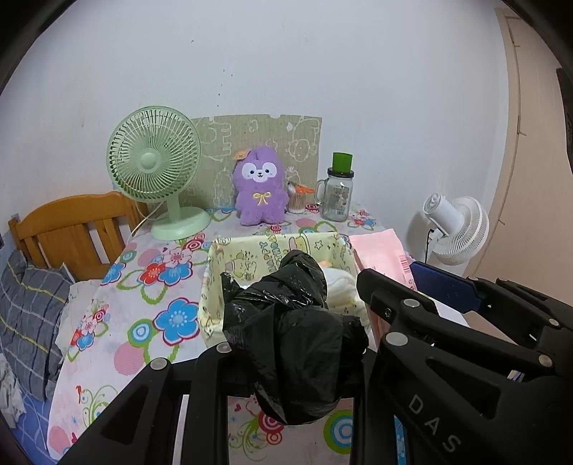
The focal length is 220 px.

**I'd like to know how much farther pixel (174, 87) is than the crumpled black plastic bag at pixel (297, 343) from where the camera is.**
It's 0.370 metres deeper.

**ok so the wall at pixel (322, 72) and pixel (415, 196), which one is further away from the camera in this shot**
Pixel (415, 196) is farther.

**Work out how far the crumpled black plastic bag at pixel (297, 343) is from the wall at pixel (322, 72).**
I get 0.699 metres.

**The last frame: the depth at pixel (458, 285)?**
Its depth is about 0.096 metres.

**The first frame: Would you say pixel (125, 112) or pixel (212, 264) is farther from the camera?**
Pixel (125, 112) is the more distant one.

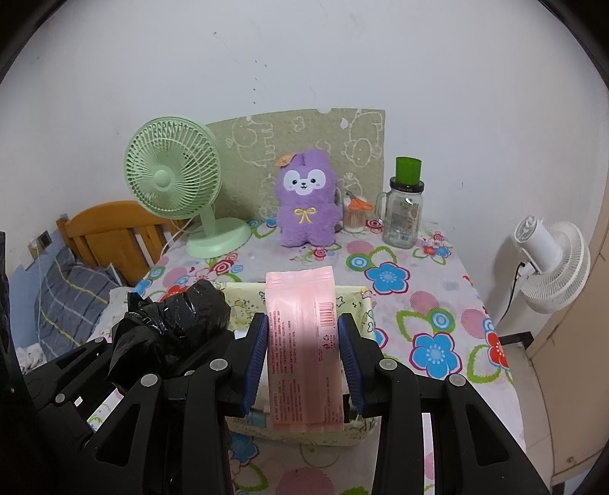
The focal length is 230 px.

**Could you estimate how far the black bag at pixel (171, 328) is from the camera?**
Close to 0.100 metres.

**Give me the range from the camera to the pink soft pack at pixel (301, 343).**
Estimated at 0.115 metres.

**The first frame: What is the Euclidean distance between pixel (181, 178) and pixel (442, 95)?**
They're about 0.949 metres apart.

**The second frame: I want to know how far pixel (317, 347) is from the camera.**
Estimated at 0.113 metres.

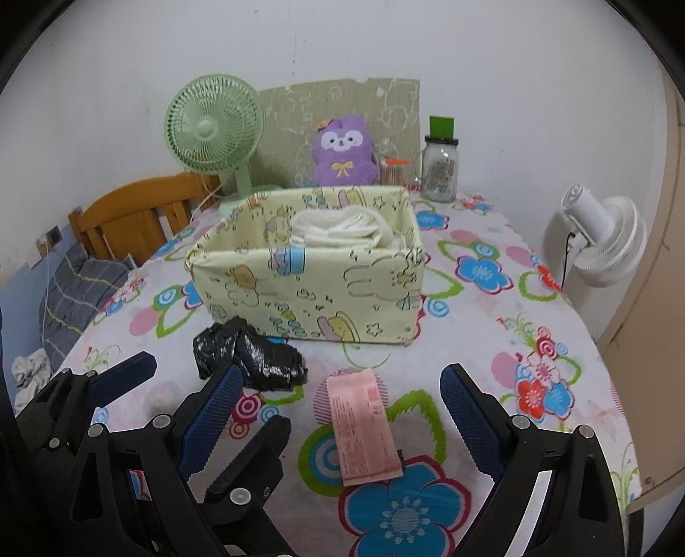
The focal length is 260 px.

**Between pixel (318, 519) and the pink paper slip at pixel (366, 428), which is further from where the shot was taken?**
The more distant is the pink paper slip at pixel (366, 428).

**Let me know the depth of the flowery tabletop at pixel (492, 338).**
0.225 metres.

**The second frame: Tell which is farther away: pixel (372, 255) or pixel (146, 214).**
Pixel (146, 214) is further away.

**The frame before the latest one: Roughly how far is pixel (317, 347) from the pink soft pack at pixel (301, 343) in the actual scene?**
Best guess: 0.009 metres.

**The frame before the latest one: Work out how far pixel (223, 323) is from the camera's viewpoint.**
Close to 0.128 metres.

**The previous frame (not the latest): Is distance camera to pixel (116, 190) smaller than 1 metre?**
yes

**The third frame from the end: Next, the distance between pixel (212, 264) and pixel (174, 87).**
0.551 metres

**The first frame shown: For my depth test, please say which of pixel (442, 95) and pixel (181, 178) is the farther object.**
Pixel (442, 95) is further away.

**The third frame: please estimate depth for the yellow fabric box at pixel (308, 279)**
Around 0.192 metres.

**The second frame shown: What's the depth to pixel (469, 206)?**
0.523 metres.

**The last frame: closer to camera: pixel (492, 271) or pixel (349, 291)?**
Pixel (349, 291) is closer.

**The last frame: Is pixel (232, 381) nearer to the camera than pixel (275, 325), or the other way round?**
Should be pixel (232, 381).

